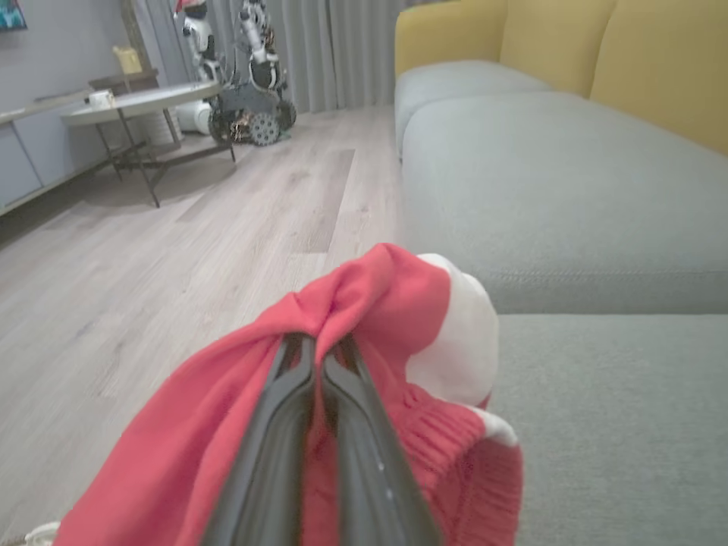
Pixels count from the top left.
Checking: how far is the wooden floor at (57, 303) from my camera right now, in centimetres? I'd estimate 107 centimetres.
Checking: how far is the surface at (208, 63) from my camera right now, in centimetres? I'd estimate 292 centimetres.
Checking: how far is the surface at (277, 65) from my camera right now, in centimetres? I'd estimate 252 centimetres.
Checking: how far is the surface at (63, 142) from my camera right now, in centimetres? I'd estimate 173 centimetres.
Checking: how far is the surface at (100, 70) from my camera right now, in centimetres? I'd estimate 242 centimetres.
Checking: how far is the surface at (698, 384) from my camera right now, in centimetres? I'd estimate 28 centimetres.
